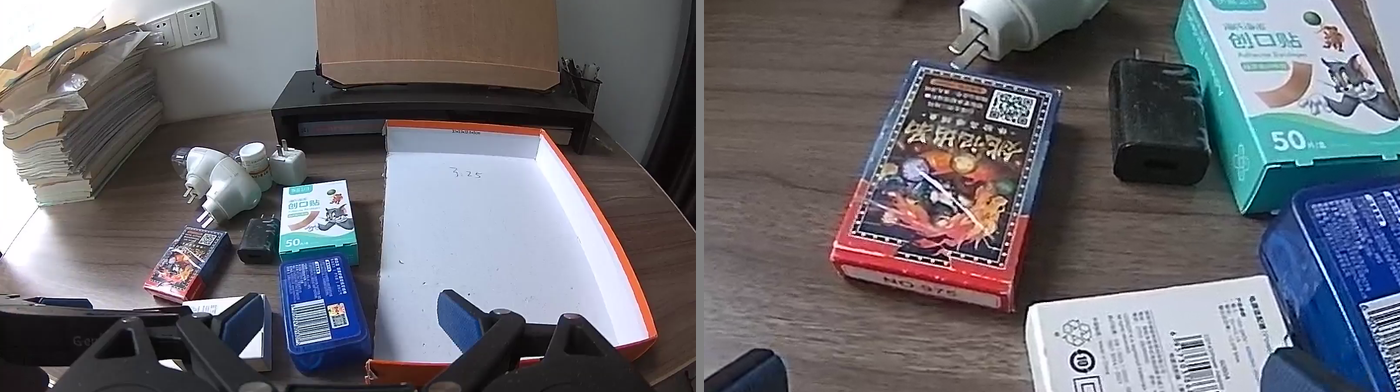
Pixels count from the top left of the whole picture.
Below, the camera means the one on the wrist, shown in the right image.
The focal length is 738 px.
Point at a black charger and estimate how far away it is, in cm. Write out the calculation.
Location: (1152, 121)
Opposite edges: (1110, 121), (1204, 116)
Size in pixels = √((1204 - 1110)² + (121 - 116)²) = 94 px
Actual size ≈ 3.6 cm
Distance = focal length × actual size / size in pixels = 738 × 3.6 / 94 = 28.3 cm
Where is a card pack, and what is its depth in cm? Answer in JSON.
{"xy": [947, 185], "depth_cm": 24.1}
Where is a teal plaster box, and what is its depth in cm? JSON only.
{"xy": [1291, 92], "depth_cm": 26.5}
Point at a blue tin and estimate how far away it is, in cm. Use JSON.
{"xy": [1390, 284], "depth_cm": 21.2}
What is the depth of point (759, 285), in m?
0.234
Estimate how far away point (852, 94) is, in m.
0.290
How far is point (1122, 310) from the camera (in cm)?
21.0
